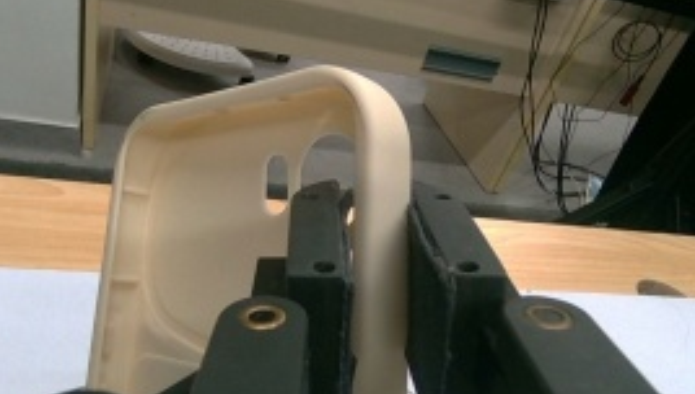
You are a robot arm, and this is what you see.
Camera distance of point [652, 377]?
319 mm
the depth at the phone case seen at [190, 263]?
131 mm
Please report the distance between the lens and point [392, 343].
91 mm
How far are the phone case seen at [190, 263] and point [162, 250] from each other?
9 mm
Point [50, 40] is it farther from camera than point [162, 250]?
yes
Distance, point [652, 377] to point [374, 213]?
294 mm
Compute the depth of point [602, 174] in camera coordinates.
1736 mm
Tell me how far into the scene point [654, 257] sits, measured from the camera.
470 mm
